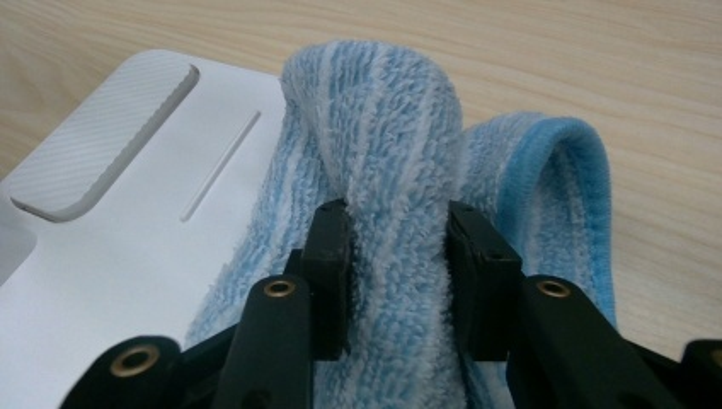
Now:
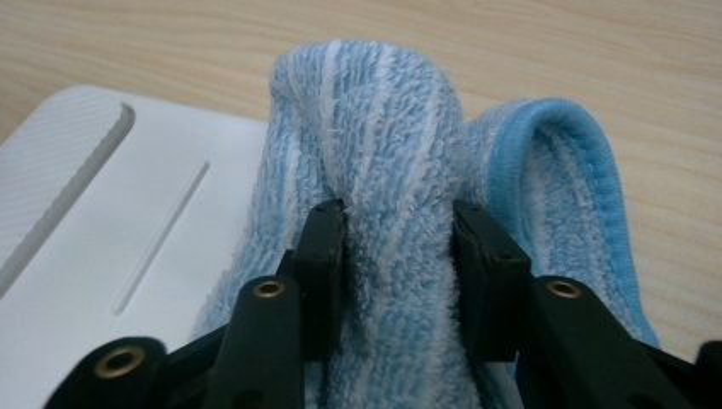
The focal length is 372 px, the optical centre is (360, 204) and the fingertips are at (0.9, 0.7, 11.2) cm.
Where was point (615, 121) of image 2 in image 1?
[618, 88]
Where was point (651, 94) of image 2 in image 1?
[653, 66]
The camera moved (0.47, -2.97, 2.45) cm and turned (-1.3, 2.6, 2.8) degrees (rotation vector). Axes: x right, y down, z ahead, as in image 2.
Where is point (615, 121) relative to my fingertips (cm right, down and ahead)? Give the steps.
Same point in image 1: (618, 88)
Lens distortion: small
Without the rotation = (618, 88) rotated by (1.3, -2.6, -2.8) degrees = (590, 70)
Shift in y = 70 − 121 = -51 px
Pixels from centre = 70 − 204 = -134 px
Depth = (focal length × move down − pixels from centre × move ahead) ÷ shift = (372 × (-2.97) − (-134) × 2.45) ÷ (-51) = (-1104.84 − (-328.3)) ÷ (-51) = -776.54 ÷ (-51) = 15.2 cm
Right of the camera ≈ 10.6 cm
Down from the camera ≈ -3.4 cm
Offset = (right, down, depth) − fingertips = (10.6, -3.4, 15.2) − (0.9, 0.7, 11.2) = (9.7, -4.1, 4.0) cm
Would closing now pinch that exact spot? no
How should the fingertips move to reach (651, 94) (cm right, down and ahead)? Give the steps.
Same point in image 1: (653, 66)
Lens distortion: small
Without the rotation = (653, 66) rotated by (1.3, -2.6, -2.8) degrees = (622, 48)
Shift in y = 48 − 94 = -46 px
Pixels from centre = 48 − 204 = -156 px
Depth = (focal length × move down − pixels from centre × move ahead) ÷ shift = (372 × (-2.97) − (-156) × 2.45) ÷ (-46) = (-1104.84 − (-382.2)) ÷ (-46) = -722.64 ÷ (-46) = 15.7 cm
Right of the camera ≈ 12.5 cm
Down from the camera ≈ -4.7 cm
Offset = (right, down, depth) − fingertips = (12.5, -4.7, 15.7) − (0.9, 0.7, 11.2) = (11.6, -5.4, 4.5) cm
Would closing now pinch that exact spot? no
